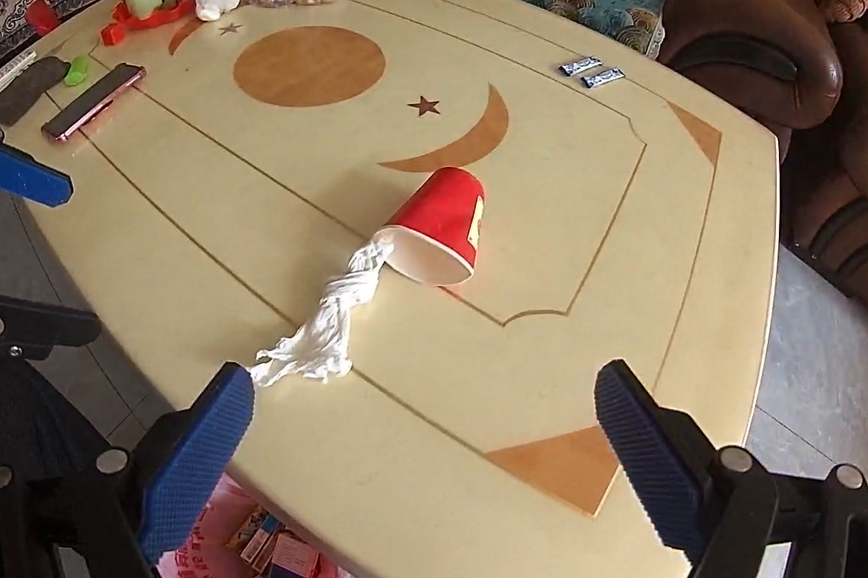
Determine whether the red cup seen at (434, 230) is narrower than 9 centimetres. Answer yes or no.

Yes

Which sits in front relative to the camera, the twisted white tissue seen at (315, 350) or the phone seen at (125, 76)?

twisted white tissue

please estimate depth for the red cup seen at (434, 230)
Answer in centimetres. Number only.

33.9

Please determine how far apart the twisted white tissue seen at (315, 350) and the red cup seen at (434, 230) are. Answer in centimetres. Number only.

12.5

